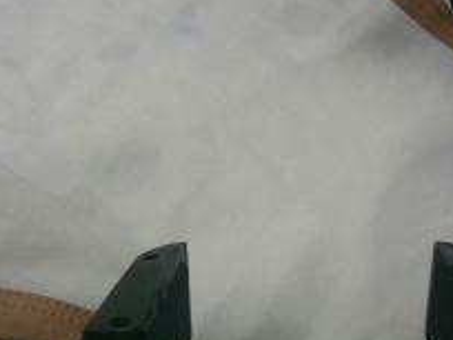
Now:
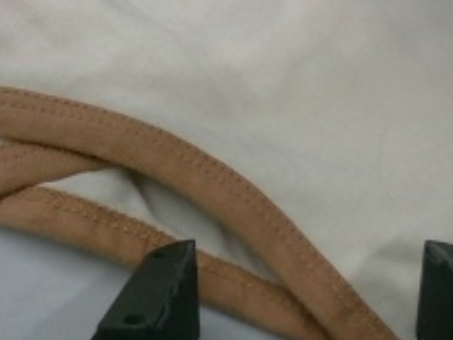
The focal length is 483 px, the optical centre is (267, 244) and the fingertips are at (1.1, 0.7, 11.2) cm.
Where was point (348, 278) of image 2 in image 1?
out of view
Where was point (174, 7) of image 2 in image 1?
[56, 171]
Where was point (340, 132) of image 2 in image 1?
[226, 270]
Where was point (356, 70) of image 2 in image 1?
[232, 207]
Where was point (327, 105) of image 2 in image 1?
[211, 246]
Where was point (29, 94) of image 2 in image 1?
out of view
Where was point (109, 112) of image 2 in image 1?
[4, 290]
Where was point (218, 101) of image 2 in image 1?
[110, 259]
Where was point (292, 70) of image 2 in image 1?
[175, 216]
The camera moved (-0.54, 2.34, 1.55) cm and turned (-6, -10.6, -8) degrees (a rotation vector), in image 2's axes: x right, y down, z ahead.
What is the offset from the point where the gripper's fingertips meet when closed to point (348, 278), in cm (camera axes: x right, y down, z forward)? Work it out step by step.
Same point in image 1: out of view, so can't triangulate
Depth: about 11.5 cm
Right of the camera = (x - centre x) * depth / focal length = (348 - 267) * 11.5 / 483 = 1.9 cm
Down from the camera = (y - centre y) * depth / focal length = (278 - 244) * 11.5 / 483 = 0.8 cm
From the fingertips = (right, down, depth) - fingertips = (1.9, 0.8, 11.5) - (1.1, 0.7, 11.2) = (0.8, 0.1, 0.3) cm
If I closed now, would that point be between the fingertips? yes
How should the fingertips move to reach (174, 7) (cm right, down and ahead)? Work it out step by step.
Same point in image 1: (56, 171)
Lens distortion: small
Corrected for the turn = (56, 171) rotated by (6, 10.6, 8) degrees = (167, 102)
Shift in y = 102 - 7 = 95 px
Pixels from centre = 102 - 244 = -142 px
Depth = (focal length * move down - pixels from centre * move ahead) / shift = (483 * 2.34 - (-142) * 1.55) / 95 = (1130.22 - (-220.1)) / 95 = 1350.32 / 95 = 14.2 cm
Right of the camera = (x - centre x) * depth / focal length = (174 - 267) * 14.2 / 483 = -2.7 cm
Down from the camera = (y - centre y) * depth / focal length = (7 - 244) * 14.2 / 483 = -7.0 cm
From the fingertips = (right, down, depth) - fingertips = (-2.7, -7.0, 14.2) - (1.1, 0.7, 11.2) = (-3.8, -7.7, 3.0) cm
If I closed now, would that point be between the fingertips? no
